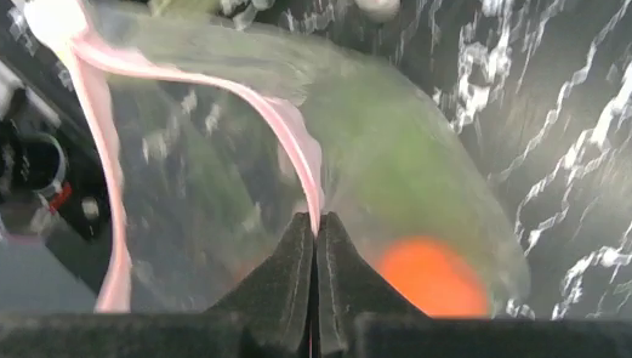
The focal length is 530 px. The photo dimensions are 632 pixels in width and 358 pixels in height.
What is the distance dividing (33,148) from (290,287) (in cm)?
53.2

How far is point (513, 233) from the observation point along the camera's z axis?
1.409 ft

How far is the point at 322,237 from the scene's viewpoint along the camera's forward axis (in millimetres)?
123

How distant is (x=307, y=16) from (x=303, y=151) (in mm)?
420

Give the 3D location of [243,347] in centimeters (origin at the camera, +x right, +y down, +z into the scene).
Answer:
(-0.5, 1.3, 4.0)

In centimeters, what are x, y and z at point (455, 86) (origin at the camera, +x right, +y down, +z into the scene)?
(11.9, -7.9, 44.6)

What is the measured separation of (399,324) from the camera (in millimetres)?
35

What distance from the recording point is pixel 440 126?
1.477ft

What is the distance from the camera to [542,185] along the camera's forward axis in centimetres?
42.2

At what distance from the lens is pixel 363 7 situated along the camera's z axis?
0.44 m

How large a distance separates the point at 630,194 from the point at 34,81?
2.040 feet

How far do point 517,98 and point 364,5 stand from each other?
0.15m

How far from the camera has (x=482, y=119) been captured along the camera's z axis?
0.44m

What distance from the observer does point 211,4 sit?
0.51 metres

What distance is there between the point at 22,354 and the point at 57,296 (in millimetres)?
632

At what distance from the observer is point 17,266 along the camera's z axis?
0.61 metres

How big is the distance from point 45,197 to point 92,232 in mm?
61

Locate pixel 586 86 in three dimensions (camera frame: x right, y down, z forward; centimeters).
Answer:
(21.5, -7.4, 41.1)
